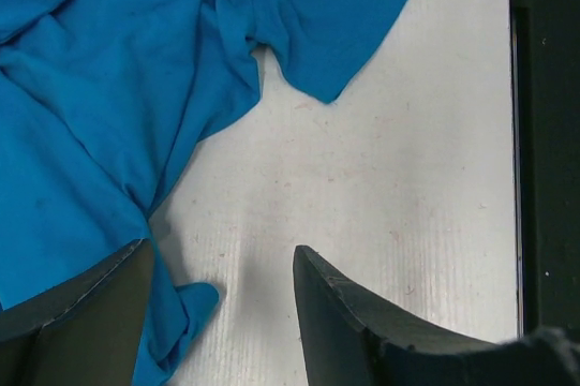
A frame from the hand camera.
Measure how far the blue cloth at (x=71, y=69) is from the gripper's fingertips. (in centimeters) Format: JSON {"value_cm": 20.7}
